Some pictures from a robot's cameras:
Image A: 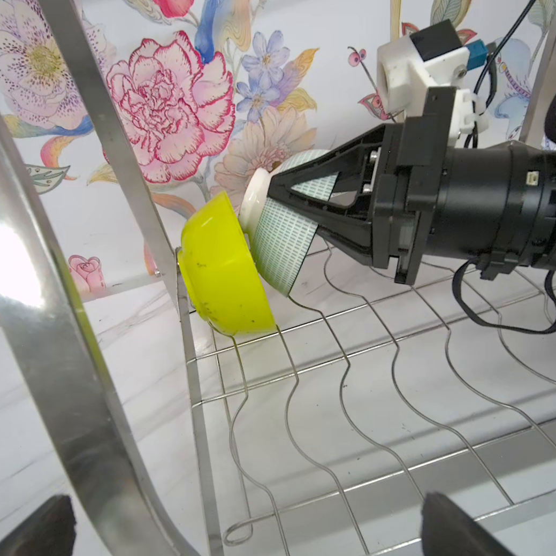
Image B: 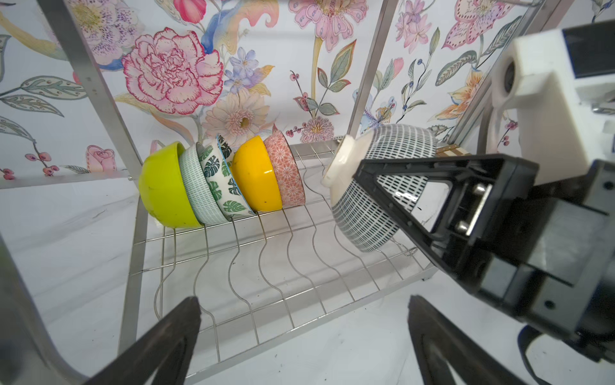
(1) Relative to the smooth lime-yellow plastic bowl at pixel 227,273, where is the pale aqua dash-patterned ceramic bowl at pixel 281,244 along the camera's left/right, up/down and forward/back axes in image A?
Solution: 1.5 inches to the right, 0.7 inches up, 0.2 inches forward
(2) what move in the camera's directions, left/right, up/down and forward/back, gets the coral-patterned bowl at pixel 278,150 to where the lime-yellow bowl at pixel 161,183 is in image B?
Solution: 5.0 inches to the left, 1.7 inches down, 2.0 inches back
